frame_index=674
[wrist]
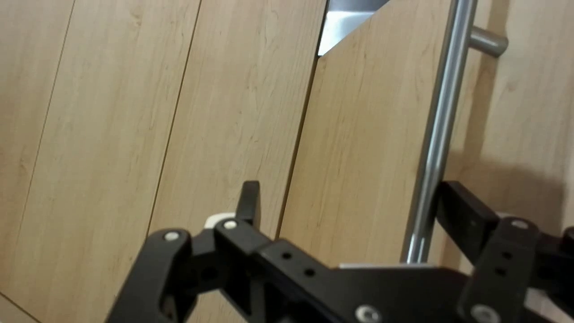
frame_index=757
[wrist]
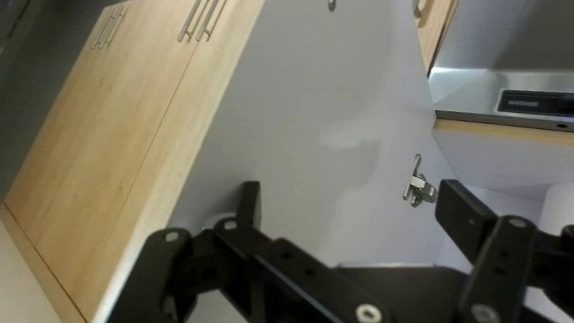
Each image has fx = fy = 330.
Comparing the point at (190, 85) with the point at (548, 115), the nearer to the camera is the point at (548, 115).
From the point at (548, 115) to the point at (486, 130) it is sixty-four millimetres.
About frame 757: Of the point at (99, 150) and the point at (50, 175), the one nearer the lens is the point at (99, 150).
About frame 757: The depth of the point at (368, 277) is ninety-one millimetres.
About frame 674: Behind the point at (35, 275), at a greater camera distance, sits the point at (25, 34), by one hundred fifty-one millimetres.
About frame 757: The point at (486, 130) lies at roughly four hundred fifteen millimetres from the camera.
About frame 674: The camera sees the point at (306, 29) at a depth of five hundred ten millimetres.
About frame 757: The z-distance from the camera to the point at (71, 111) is one thousand three hundred twenty-three millimetres.
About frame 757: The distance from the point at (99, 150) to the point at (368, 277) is one thousand one hundred thirty-five millimetres.
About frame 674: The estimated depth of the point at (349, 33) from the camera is four hundred seventy-eight millimetres.
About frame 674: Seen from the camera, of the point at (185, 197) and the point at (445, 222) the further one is the point at (185, 197).
